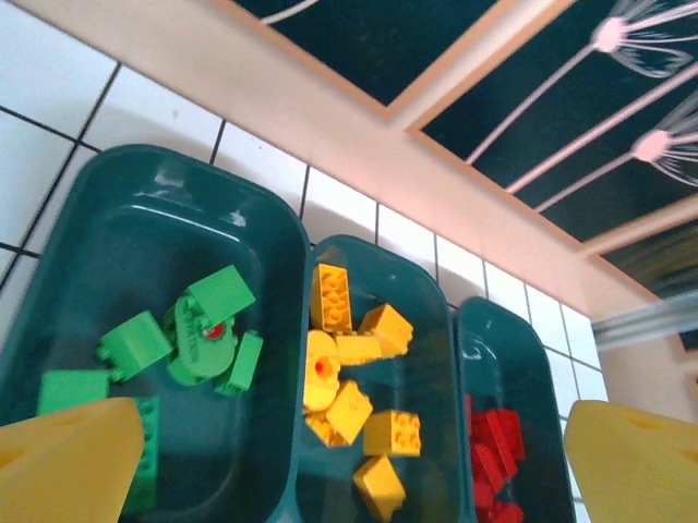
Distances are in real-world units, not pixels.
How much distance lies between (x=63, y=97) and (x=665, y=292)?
32.51 inches

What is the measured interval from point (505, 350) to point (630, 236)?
23.0cm

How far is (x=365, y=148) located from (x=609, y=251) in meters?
0.381

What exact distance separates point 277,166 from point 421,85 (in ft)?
0.536

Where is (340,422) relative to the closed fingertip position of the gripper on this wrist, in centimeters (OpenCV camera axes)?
(-0.6, 9.0, 24.3)

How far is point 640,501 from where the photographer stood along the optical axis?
7.2 centimetres

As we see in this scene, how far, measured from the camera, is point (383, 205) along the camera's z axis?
53.1 centimetres

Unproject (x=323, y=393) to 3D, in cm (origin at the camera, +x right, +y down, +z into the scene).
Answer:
(-1.8, 10.2, 33.7)

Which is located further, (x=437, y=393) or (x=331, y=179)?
(x=331, y=179)

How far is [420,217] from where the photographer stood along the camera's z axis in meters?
0.549

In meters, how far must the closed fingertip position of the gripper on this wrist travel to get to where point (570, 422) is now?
0.047

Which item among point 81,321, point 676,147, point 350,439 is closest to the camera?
point 81,321

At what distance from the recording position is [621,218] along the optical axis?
528 mm

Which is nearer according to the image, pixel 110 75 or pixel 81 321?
pixel 81 321

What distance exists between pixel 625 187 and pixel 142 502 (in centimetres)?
54.1

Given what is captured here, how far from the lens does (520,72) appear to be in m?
0.369

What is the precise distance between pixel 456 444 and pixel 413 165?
282 millimetres

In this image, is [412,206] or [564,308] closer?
[412,206]

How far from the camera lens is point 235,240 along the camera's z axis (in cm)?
36.9

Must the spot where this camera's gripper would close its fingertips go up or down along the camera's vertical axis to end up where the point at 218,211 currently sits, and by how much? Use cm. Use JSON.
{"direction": "up", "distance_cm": 7.6}

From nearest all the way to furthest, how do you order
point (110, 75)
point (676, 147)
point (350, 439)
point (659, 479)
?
point (659, 479) → point (350, 439) → point (110, 75) → point (676, 147)

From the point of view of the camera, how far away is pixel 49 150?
0.315 meters

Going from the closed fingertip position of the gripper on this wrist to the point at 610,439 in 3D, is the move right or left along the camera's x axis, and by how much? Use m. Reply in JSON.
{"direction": "right", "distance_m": 0.048}

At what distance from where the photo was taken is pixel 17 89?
0.319 metres

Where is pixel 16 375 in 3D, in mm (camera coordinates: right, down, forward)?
(-173, 58, 224)

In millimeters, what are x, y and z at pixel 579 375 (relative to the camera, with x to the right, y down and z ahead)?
(363, 174, 667)

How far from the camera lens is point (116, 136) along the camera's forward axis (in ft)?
1.155
